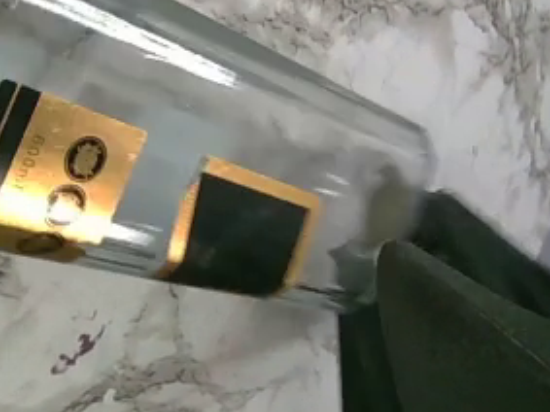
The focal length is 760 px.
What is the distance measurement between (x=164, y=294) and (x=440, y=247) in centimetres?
10.9

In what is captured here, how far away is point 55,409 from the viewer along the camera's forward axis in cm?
27.9

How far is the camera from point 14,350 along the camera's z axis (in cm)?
25.1

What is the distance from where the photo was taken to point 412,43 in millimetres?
389

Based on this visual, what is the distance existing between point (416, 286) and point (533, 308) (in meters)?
0.165

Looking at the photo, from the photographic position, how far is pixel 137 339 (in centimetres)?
30.2

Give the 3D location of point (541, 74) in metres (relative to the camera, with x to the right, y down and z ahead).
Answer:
(0.184, -0.092, 0.550)

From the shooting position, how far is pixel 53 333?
26.3 centimetres

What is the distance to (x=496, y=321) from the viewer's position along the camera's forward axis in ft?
0.348

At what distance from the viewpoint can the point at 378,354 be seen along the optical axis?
0.292 meters

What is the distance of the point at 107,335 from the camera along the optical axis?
286 mm

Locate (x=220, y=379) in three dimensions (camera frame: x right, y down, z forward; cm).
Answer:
(-2.6, 8.2, 36.4)

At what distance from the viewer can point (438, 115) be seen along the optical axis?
1.455 ft

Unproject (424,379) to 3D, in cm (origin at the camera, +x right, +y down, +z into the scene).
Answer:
(2.4, 2.8, 12.8)

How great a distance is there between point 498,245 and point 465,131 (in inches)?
8.66
